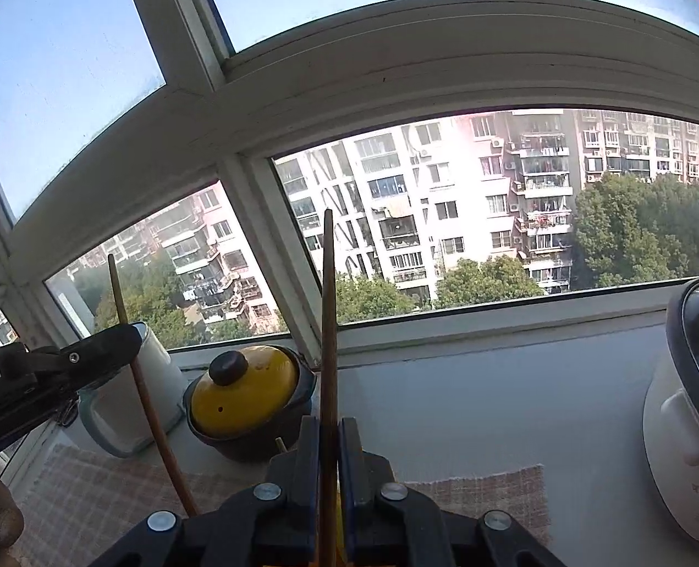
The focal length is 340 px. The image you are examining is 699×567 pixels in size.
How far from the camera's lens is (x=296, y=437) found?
1.226ft

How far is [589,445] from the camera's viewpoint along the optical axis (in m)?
0.265

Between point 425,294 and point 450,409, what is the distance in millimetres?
178

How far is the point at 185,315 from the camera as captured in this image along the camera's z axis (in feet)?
1.924

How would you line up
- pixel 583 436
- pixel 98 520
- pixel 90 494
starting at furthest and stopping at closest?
pixel 90 494 > pixel 98 520 > pixel 583 436

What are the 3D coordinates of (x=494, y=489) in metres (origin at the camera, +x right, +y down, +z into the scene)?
(0.147, 0.193, 0.264)

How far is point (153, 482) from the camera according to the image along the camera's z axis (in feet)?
1.198

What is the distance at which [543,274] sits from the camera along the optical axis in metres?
0.443

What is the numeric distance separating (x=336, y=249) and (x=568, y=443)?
0.385 m

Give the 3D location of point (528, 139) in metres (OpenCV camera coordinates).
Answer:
(0.223, -0.188, 0.354)

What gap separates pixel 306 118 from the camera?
1.076 feet

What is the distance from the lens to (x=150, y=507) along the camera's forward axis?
325 millimetres

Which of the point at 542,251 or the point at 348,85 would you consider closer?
the point at 348,85

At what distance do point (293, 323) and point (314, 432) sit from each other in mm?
385

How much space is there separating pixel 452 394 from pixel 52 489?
751mm

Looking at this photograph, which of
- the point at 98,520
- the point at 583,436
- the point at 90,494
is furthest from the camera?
the point at 90,494

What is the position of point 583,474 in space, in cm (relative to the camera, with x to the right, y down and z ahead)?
(24.4, 17.7, 24.0)

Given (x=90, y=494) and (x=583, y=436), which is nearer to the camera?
(x=583, y=436)

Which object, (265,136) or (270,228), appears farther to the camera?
(270,228)

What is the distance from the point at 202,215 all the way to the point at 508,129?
1.433ft

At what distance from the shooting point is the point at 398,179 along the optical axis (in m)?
0.412

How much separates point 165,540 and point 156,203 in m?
0.487

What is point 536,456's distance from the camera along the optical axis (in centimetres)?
28.1
